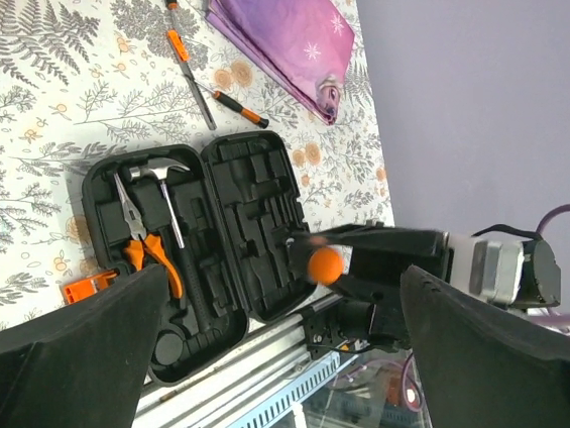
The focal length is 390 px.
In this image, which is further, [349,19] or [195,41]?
[349,19]

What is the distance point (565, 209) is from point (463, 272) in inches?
21.48

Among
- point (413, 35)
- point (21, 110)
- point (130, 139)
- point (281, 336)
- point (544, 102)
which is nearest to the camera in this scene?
point (21, 110)

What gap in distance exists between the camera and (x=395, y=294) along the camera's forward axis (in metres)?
0.320

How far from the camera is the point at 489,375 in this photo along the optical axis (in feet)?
0.267

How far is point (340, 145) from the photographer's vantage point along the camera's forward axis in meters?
0.746

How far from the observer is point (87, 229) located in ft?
1.325

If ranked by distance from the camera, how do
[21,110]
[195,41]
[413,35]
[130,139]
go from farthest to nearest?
[413,35], [195,41], [130,139], [21,110]

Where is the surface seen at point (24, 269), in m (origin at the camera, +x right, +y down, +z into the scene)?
(-0.239, 0.051, 0.360)

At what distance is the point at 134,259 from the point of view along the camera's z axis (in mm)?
410

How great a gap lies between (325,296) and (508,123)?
0.477m

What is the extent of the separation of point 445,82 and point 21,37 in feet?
2.362

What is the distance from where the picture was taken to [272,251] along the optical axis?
554 mm

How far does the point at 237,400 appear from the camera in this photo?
51.3cm

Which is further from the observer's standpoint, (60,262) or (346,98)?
(346,98)

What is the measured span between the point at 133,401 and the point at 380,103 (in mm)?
871

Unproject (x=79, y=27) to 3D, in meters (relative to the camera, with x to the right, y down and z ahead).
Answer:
(-0.219, -0.198, 0.420)

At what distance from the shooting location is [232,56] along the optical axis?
0.573 m

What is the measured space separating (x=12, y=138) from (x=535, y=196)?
0.812 meters

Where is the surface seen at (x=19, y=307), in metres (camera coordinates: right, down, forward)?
(-0.240, 0.085, 0.354)

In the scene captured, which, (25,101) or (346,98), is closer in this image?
(25,101)

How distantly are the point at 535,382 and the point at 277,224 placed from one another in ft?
1.657

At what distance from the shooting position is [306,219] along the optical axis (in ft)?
2.137
